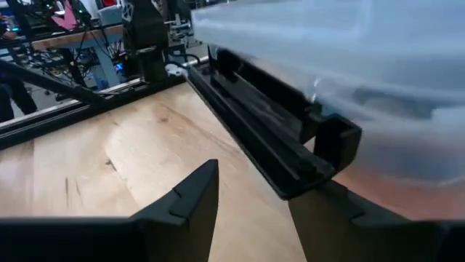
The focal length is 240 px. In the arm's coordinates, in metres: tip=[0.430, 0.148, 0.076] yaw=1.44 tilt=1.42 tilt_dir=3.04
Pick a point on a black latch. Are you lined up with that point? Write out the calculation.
Black latch: pixel (276, 142)
Going straight down, the gripper lands at: (255, 169)
Gap right in the picture ≈ 0.011 m
Gap up in the picture ≈ -0.013 m, after correcting for the viewing angle (in raw pixels, the point is above the landing spot)
Picture right, in the arm's axes = (cos(yaw), sin(yaw)) = (cos(1.44), sin(1.44)) = (0.130, 0.991)
Picture up, in the arm's axes = (-sin(yaw), cos(yaw)) = (-0.991, 0.130)
Move = gap right · picture right + gap up · picture up = 0.011 · (0.130, 0.991) + (-0.013) · (-0.991, 0.130) = (0.014, 0.009) m
New position = tip + move = (0.430, 0.148) + (0.014, 0.009) = (0.444, 0.157) m
Distance to move = √(0.014² + 0.009²) = 0.017 m
Lined up (within 0.02 m)? 0.017 < 0.02, so yes
